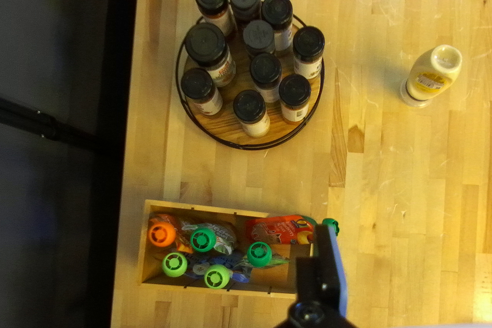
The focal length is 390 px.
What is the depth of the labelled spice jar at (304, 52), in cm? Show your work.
True size ≈ 4.1 cm
Opposite edges: (293, 52), (323, 52)
Size in the image = 323 − 293 = 30 px
Depth = focal length × true size / size in the image = 390 × 4.1 / 30 = 53.3 cm
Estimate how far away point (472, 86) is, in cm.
67.1
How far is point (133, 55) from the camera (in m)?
0.686
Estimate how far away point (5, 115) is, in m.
0.611
